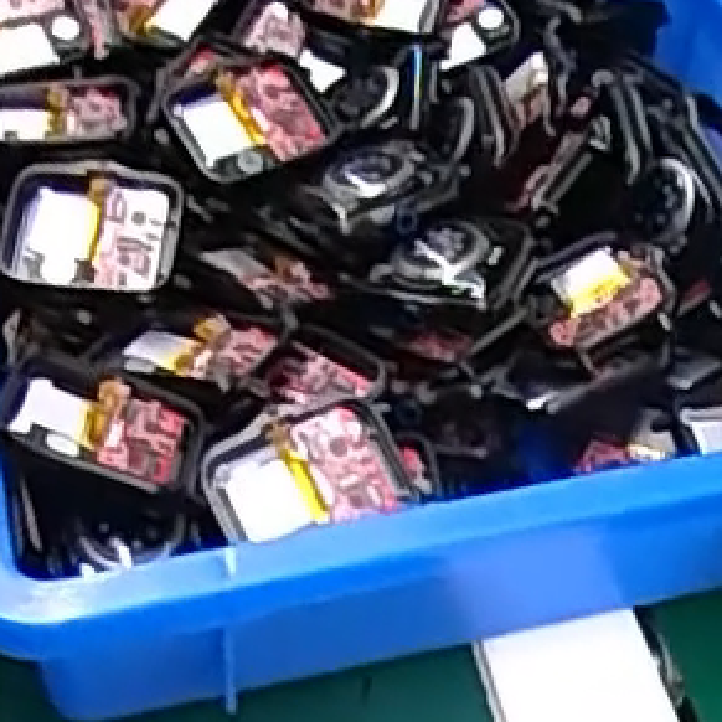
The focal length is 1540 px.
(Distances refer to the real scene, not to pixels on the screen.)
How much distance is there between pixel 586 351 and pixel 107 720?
0.486ft

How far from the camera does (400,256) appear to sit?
407 millimetres

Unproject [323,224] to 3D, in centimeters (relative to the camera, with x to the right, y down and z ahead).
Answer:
(-1.0, -3.6, 41.4)

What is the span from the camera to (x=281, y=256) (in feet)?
1.388

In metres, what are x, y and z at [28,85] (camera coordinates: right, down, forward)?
(-0.094, -0.078, 0.449)

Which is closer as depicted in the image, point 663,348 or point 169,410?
point 169,410

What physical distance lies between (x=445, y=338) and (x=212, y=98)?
0.338ft

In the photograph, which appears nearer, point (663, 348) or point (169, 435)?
point (169, 435)

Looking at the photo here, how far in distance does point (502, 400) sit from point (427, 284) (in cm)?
3.9

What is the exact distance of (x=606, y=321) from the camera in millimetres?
396

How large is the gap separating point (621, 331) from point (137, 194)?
12.8 cm

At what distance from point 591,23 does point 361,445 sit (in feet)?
0.656

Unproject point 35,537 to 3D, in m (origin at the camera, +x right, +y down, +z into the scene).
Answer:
(-0.070, 0.038, 0.337)

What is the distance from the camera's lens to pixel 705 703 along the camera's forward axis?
36.5 cm

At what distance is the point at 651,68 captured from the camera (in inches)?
19.01

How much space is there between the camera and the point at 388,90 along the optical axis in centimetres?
45.7

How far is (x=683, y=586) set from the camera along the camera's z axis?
1.241ft

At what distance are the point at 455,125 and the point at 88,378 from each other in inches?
5.62

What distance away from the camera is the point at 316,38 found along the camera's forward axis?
0.474m

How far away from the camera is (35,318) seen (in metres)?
0.401
